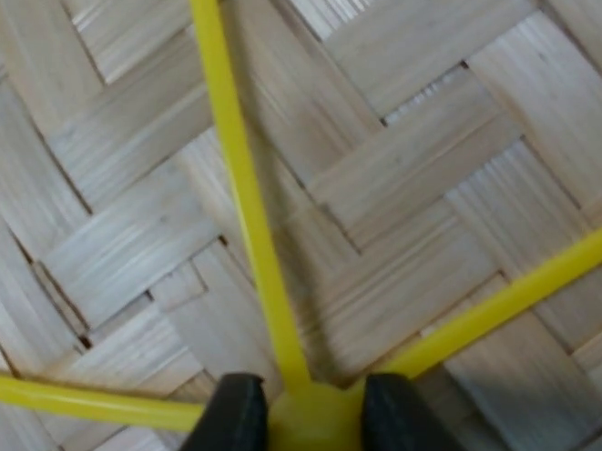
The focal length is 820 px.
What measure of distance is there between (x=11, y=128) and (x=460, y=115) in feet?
0.23

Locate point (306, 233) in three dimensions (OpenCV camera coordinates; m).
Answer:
(0.001, 0.001, 0.119)

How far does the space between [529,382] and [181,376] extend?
0.05 meters

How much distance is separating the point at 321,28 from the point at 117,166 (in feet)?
0.12

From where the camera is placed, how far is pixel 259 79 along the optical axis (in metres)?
0.12

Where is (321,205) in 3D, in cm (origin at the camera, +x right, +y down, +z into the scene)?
(0.3, -0.3, 12.0)

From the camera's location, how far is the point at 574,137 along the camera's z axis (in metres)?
0.12

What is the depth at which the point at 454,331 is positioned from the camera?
119 mm

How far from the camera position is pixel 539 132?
120 mm

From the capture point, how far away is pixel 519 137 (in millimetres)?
120

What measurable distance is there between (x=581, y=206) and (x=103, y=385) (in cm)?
7.8

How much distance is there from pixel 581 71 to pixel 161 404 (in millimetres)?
80

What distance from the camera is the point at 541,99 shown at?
0.12 meters

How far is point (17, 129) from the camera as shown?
132mm

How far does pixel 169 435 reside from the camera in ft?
0.42

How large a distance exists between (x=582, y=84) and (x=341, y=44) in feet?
0.12

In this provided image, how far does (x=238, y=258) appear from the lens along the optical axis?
0.409 feet

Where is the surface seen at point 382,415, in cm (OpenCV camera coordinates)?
(1.0, 2.3, 10.1)
